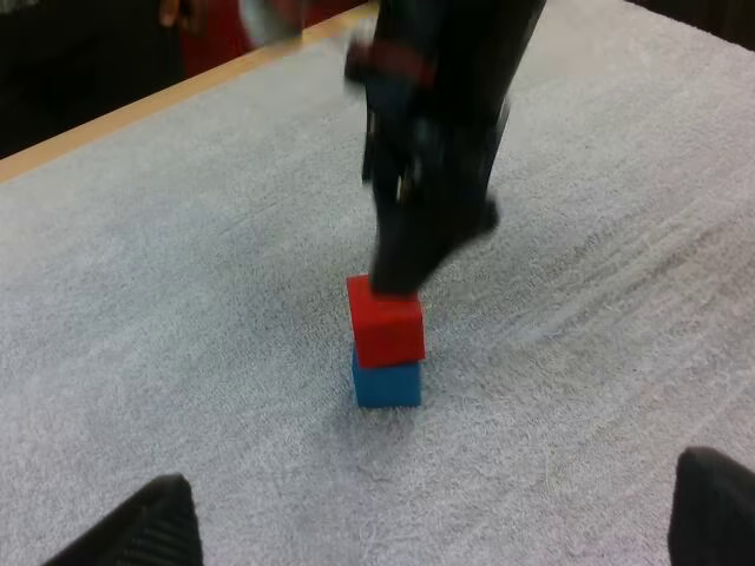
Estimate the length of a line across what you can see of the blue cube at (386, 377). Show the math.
Actual size: about 4.0 cm
Edge pixels: (352, 377), (420, 377)
Apparent size = 420 - 352 = 68 px
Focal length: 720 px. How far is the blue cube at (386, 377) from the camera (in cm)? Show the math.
Distance from the camera = focal length * actual size / apparent size = 720 * 4.0 / 68 = 42.4 cm
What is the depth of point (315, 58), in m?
0.72
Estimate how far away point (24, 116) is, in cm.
78.0
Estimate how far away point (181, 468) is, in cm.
41.6
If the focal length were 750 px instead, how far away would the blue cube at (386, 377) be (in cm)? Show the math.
Distance from the camera = focal length * actual size / apparent size = 750 * 4.0 / 68 = 44.1 cm
